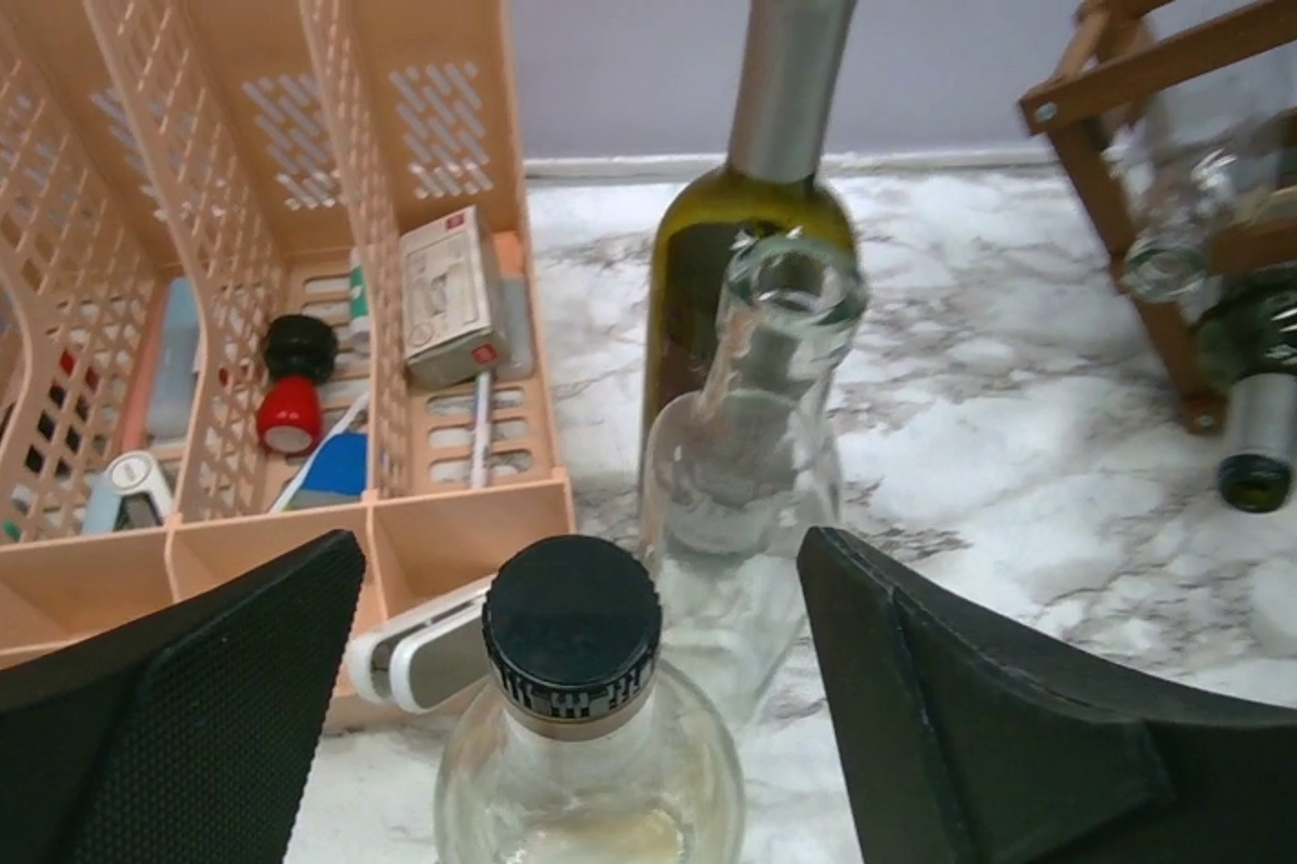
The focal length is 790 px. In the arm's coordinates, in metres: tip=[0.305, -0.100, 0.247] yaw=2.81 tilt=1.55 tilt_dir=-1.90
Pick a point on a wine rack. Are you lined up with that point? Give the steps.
Wine rack: pixel (1123, 64)
Where the gripper would land, going straight down: (587, 836)
Gap right in the image ≈ 0.249 m
Gap up in the image ≈ 0.289 m
Image right, in the arm's axes = (cos(yaw), sin(yaw)) = (cos(2.81), sin(2.81)) = (-0.946, 0.326)
Image up, in the arm's axes = (-sin(yaw), cos(yaw)) = (-0.326, -0.946)
Move = gap right × image right + gap up × image up = 0.249 × (-0.946, 0.326) + 0.289 × (-0.326, -0.946) = (-0.330, -0.192) m
Target = tip + move = (0.305, -0.100) + (-0.330, -0.192) = (-0.025, -0.292) m
Length of the move = √((-0.330)² + (-0.192)²) = 0.382 m
Lined up (within 0.02 m)? 0.382 ≥ 0.02, so no
